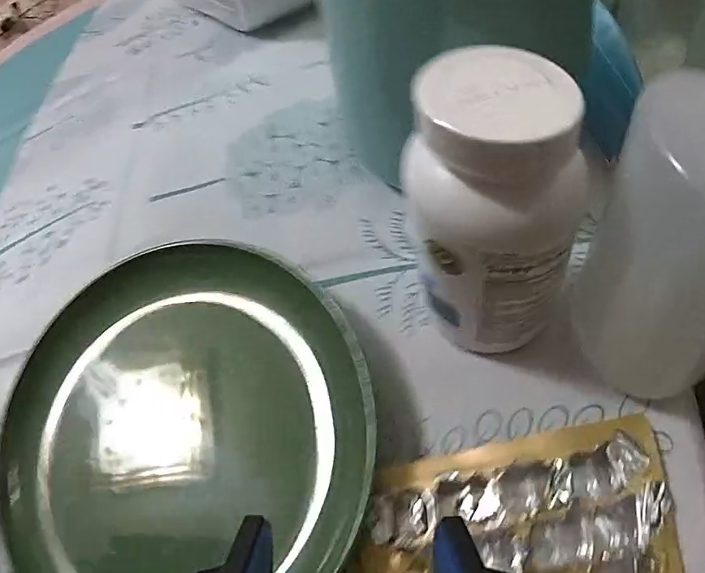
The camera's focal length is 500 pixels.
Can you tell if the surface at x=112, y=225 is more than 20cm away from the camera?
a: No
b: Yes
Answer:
b
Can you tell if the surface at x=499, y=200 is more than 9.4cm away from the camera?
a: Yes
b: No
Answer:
a
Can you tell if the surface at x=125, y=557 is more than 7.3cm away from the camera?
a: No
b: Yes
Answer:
b
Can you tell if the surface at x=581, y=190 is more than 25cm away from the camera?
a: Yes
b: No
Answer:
b
